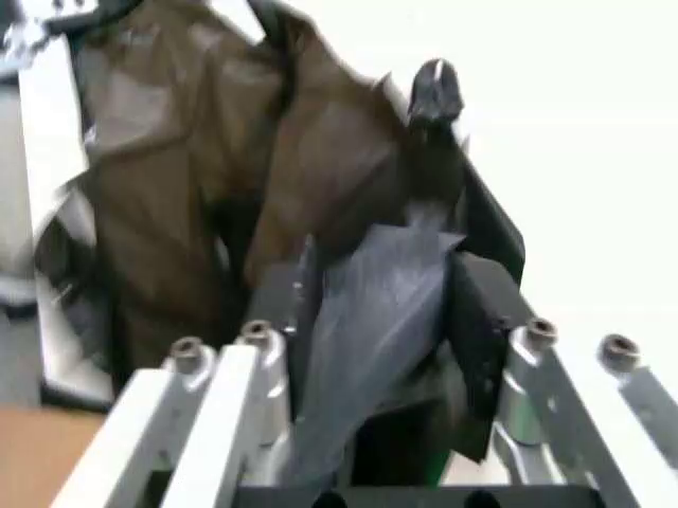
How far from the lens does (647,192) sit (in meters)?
0.44

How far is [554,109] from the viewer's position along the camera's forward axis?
45.1 centimetres

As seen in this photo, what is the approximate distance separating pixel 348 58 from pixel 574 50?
296 millimetres

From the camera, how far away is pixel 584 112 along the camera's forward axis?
0.44 metres

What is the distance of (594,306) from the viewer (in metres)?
0.48

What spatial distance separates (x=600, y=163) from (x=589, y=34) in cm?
12.3

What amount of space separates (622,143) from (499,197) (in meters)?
0.15

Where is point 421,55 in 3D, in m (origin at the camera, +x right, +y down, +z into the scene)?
(0.120, -0.211, 0.480)

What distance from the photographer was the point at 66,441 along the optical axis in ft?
2.01

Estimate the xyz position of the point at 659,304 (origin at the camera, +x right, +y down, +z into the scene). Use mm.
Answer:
(434, 48, 457)

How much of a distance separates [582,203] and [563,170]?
0.139ft

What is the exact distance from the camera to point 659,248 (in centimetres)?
44.6

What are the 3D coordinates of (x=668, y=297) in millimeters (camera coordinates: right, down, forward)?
(443, 41, 453)

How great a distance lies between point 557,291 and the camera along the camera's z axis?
48.6 centimetres

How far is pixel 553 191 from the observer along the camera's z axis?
0.47m

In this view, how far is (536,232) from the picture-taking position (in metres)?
0.48

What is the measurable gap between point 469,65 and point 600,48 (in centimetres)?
15.4

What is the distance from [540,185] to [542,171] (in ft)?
0.05
